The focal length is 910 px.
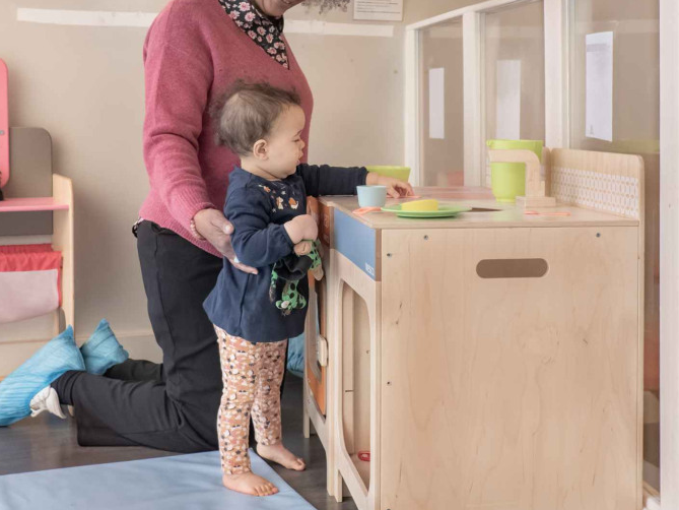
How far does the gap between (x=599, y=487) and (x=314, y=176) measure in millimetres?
917

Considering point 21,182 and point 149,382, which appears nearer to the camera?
point 149,382

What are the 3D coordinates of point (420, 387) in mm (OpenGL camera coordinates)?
(134, -217, -1500)

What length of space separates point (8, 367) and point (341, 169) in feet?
4.51

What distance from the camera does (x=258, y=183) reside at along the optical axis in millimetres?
1731

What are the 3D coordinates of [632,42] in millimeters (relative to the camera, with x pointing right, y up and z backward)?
(525, 380, -1588)

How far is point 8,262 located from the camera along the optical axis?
2.56 metres

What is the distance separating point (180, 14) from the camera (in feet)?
6.17

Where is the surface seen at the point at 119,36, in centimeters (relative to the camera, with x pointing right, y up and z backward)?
(-69, 68, -285)

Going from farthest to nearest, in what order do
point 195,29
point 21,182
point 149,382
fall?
point 21,182, point 149,382, point 195,29

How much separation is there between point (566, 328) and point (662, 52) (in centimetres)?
48

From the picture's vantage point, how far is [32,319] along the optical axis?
288cm

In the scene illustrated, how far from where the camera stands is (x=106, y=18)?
2.83 m

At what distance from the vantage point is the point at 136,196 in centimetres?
293

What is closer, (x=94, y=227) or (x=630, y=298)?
(x=630, y=298)

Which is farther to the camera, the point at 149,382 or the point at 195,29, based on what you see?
the point at 149,382

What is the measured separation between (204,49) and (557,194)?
2.60 feet

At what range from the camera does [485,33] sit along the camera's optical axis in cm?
255

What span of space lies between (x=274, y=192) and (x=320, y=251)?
286mm

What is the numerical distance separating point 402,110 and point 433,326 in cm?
175

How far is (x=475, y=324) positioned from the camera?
150 cm

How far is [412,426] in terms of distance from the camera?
59.3 inches

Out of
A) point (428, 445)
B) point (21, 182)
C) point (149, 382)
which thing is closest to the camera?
point (428, 445)
